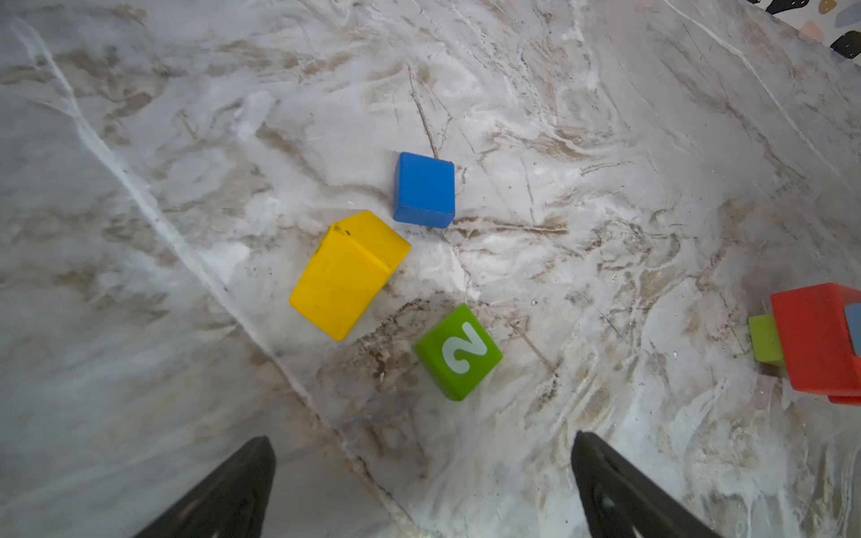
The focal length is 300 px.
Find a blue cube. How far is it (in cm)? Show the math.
Location: (424, 189)
Endpoints: (424, 225), (426, 157)
Size in the image = sqrt((426 - 424)^2 + (225 - 157)^2) = 68 px
Physical size: about 3.3 cm
Depth = focal length * physical size / size in the image = 300 * 3.3 / 68 = 14.6 cm
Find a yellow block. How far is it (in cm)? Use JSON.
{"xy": [347, 274], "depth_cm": 12.4}
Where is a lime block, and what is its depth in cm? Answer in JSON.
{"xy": [764, 337], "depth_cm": 21.1}
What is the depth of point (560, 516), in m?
0.14
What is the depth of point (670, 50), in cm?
29.5
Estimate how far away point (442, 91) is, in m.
0.20
